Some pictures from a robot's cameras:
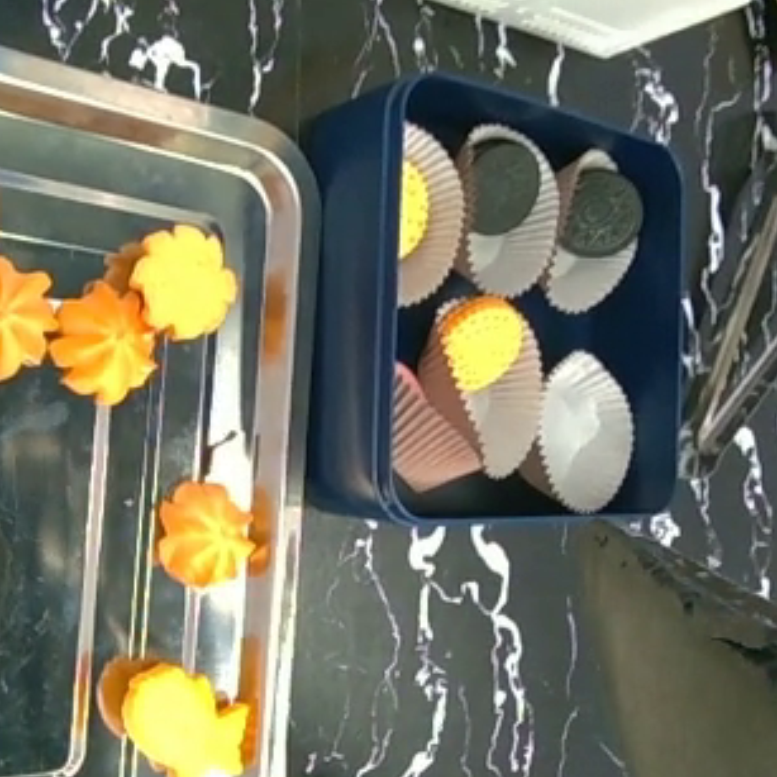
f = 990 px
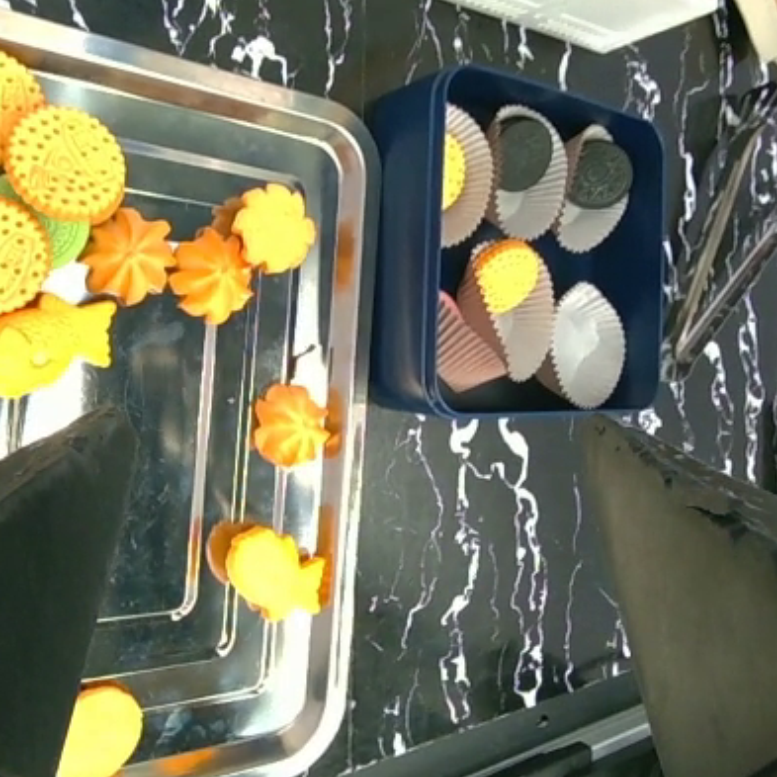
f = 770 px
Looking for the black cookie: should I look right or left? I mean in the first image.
Right.
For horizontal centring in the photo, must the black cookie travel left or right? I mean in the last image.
Left.
